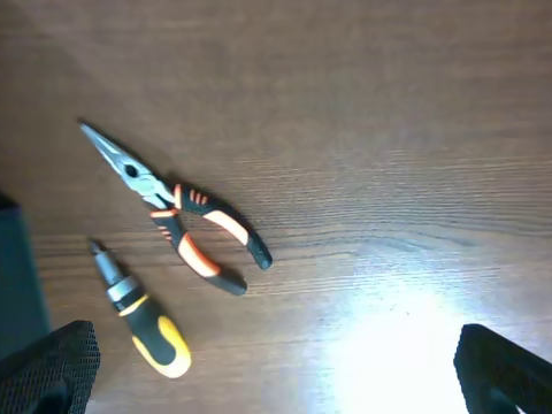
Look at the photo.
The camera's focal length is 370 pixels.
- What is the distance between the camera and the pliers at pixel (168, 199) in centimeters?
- 26.8 cm
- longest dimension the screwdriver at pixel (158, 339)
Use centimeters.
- 11.2 cm
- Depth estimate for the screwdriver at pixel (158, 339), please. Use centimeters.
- 27.3 cm
